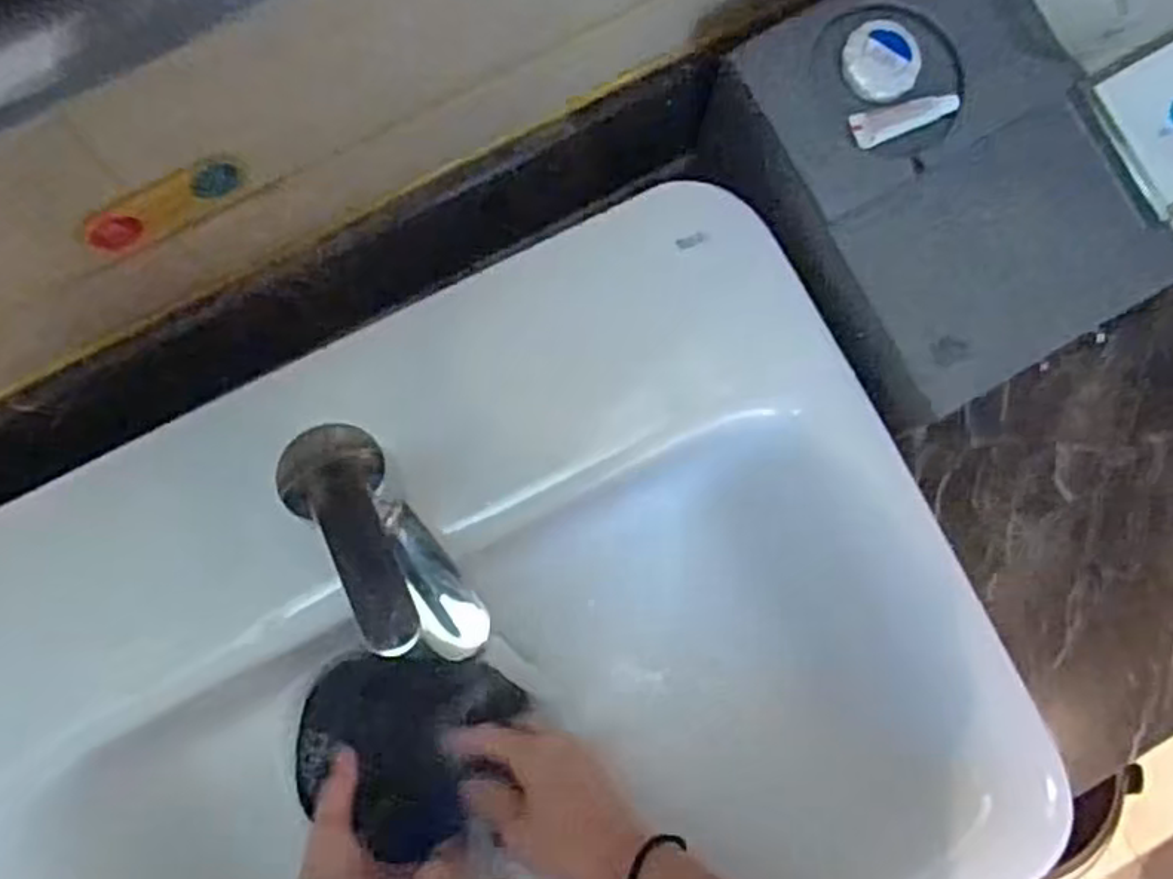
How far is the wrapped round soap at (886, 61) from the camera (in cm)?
50.4
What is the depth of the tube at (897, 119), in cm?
50.5
